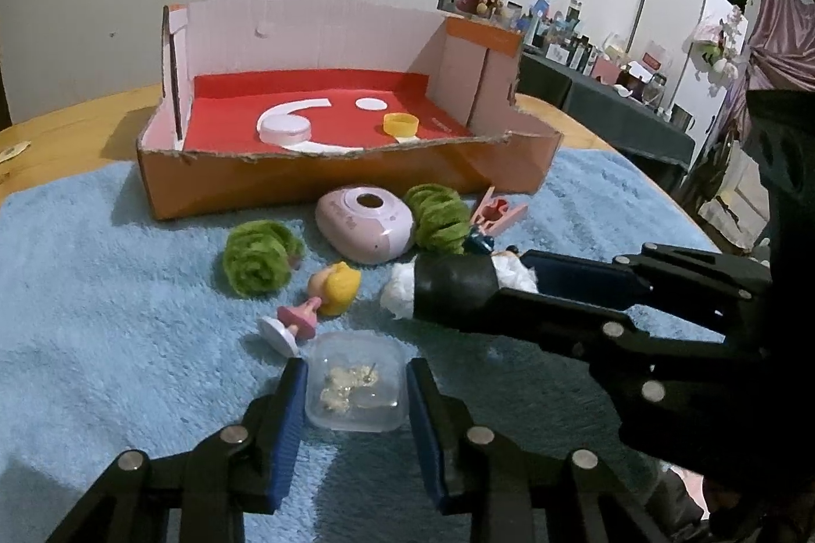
Panning which way, left or right, would be sensible if you want the white lid centred in the shot?
Answer: left
Which of the smooth pink domed gadget or the white lid could the wrist camera touch with a longer straight move?
Answer: the white lid
Taking x to grow rightward, would the offset dx = x_object - x_centre for the fluffy blue towel at <64, 339> be negative or positive?
Answer: negative
Suppose a depth sensor read the yellow cap at <401, 124> as exactly as far away as the smooth pink domed gadget, and the reading for the smooth pink domed gadget was accurate. Was the reading for the yellow cap at <401, 124> too low or too high?
Answer: too low
